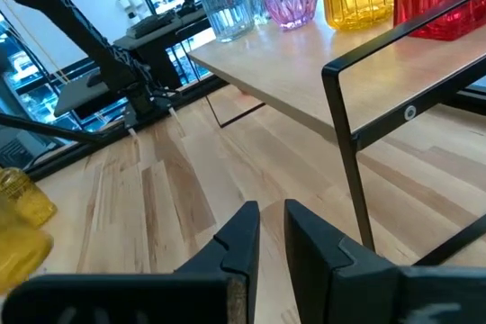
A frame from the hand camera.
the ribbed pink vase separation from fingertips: 29.7 centimeters.
